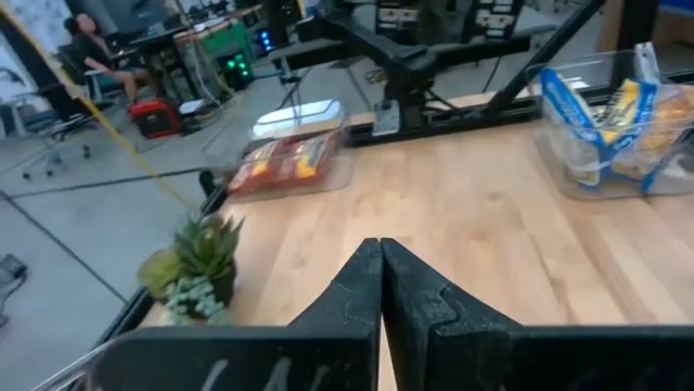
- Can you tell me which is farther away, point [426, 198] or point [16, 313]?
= point [16, 313]
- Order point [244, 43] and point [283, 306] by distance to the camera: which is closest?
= point [283, 306]
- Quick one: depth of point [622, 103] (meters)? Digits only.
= 0.462
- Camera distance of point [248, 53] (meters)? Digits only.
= 4.753
